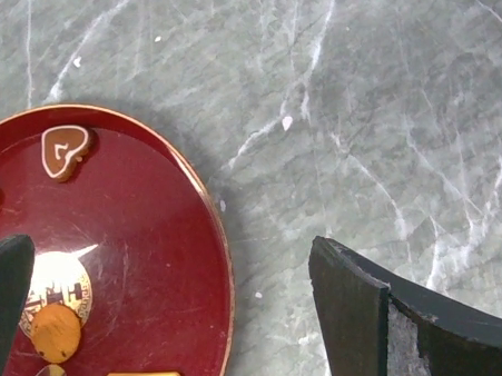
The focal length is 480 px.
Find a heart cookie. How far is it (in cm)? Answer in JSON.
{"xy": [67, 139], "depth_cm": 39.1}
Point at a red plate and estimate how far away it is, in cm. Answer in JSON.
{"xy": [126, 221], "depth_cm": 36.8}
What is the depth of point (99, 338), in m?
0.354
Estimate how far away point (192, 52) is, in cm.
38.7
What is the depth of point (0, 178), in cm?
41.7
